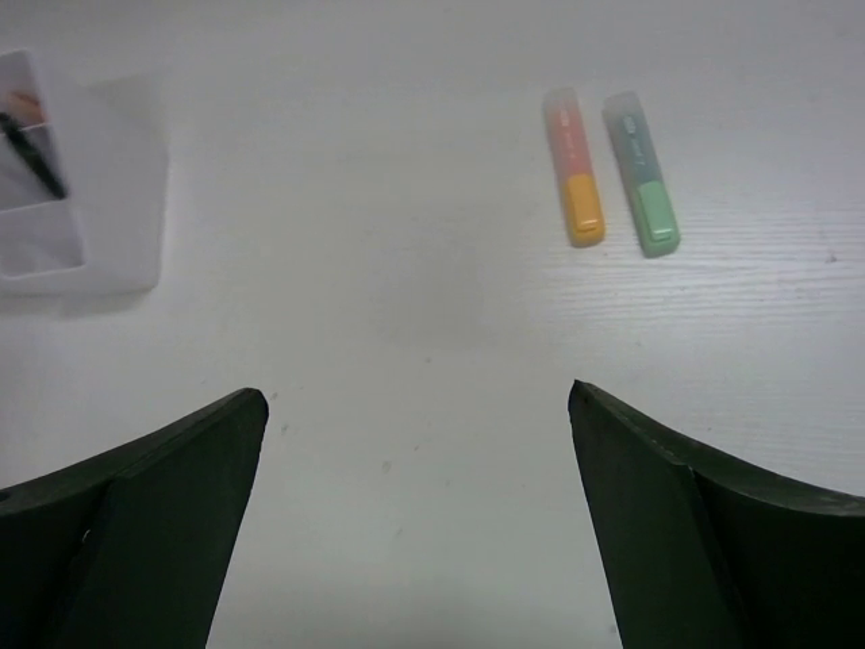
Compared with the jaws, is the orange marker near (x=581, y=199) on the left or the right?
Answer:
Right.
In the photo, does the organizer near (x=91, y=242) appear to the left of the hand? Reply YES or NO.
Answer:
YES.
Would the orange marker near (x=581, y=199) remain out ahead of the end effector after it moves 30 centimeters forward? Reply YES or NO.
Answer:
NO.
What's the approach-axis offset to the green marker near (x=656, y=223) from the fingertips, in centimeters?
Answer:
19.3 centimeters.
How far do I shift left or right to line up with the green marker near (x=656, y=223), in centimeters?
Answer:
Right: 15.0 centimeters.
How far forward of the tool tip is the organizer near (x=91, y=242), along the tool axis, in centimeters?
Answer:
23.2 centimeters.
